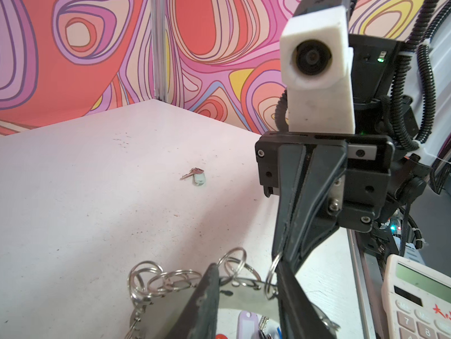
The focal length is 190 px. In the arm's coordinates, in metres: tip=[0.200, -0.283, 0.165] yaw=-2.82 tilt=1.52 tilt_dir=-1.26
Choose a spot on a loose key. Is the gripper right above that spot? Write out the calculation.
Loose key: at (195, 176)
Where the gripper would land: (247, 277)
Offset right in the picture: about -0.082 m
Offset up in the picture: about 0.281 m
Picture right, in the arm's axes = (cos(yaw), sin(yaw)) = (cos(-2.82), sin(-2.82)) = (-0.949, -0.316)
Picture up, in the arm's axes = (-sin(yaw), cos(yaw)) = (0.316, -0.949)
Move = offset right * picture right + offset up * picture up = -0.082 * (-0.949, -0.316) + 0.281 * (0.316, -0.949) = (0.167, -0.241) m
New position = tip + move = (0.200, -0.283) + (0.167, -0.241) = (0.367, -0.524) m
Length of the move = sqrt(0.167^2 + (-0.241)^2) = 0.293 m
Lined up (within 0.02 m)? 0.293 >= 0.02, so no
